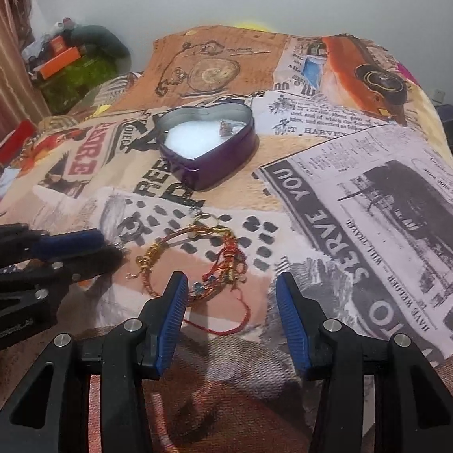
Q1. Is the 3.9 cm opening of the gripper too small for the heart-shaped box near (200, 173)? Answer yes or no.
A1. yes

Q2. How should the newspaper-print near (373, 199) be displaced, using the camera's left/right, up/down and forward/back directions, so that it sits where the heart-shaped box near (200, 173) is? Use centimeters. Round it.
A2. 14 cm to the left, 2 cm up, 3 cm forward

